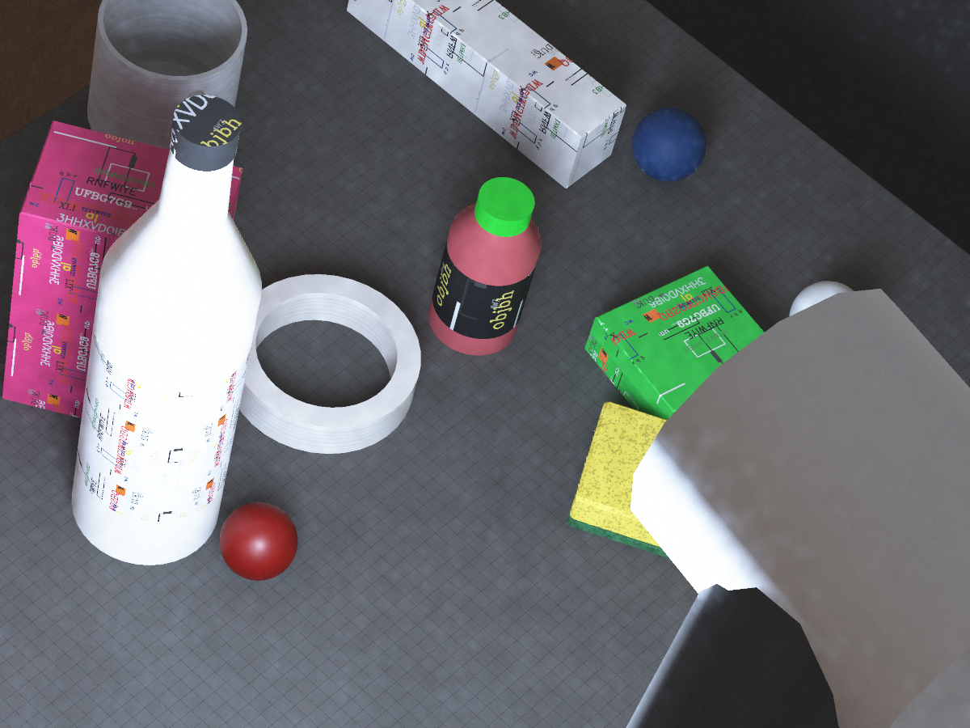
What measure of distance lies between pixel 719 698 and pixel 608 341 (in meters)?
0.825

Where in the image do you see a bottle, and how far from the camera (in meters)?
(169,355), 1.465 meters

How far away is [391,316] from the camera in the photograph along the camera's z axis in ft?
5.571

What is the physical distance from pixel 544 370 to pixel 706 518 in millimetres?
816

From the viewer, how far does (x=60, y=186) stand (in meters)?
1.543

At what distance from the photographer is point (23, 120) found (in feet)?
7.742

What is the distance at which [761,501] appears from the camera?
898mm

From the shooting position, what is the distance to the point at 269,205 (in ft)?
5.777

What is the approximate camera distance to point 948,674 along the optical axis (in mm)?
871

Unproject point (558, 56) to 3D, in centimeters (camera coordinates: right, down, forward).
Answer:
(4.2, -17.6, 180.5)

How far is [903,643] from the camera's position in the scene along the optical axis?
2.861ft

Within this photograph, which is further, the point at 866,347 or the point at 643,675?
the point at 643,675

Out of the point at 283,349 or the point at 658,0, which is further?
the point at 658,0

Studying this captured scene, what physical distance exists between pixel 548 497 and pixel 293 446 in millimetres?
138

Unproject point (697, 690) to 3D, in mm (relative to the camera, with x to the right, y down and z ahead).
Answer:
(61, 93, 901)

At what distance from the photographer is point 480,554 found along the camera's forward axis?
164.5cm

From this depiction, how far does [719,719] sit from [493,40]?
0.955 m

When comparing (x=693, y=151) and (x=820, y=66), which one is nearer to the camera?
(x=693, y=151)
